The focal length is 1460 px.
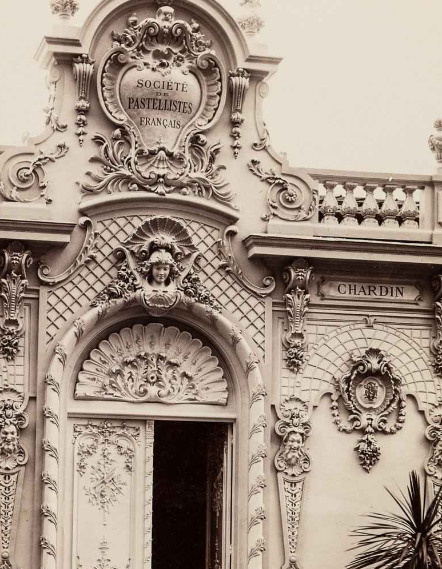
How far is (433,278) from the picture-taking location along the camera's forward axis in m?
16.5

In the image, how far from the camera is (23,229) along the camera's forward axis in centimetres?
1503

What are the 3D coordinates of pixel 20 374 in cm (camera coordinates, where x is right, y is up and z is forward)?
(-209, -94, 1517)

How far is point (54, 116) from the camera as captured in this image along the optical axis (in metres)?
15.6

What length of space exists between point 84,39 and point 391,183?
379cm

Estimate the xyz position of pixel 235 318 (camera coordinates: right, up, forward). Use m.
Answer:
(0.15, -0.37, 15.80)

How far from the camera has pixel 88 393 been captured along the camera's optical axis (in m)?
15.4

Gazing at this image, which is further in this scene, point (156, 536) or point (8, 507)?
point (156, 536)

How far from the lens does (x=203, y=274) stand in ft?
51.7

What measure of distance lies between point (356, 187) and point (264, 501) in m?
3.69

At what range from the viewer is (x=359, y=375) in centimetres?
1616

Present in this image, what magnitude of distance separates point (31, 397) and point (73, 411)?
493mm

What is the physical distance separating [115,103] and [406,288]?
384cm

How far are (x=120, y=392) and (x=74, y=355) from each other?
649 millimetres

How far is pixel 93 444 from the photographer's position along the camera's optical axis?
1536cm

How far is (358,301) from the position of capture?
53.5 feet

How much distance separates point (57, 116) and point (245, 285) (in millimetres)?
2711

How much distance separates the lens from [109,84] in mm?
15785

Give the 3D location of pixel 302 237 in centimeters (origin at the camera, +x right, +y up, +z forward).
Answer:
(88, 51, 1580)
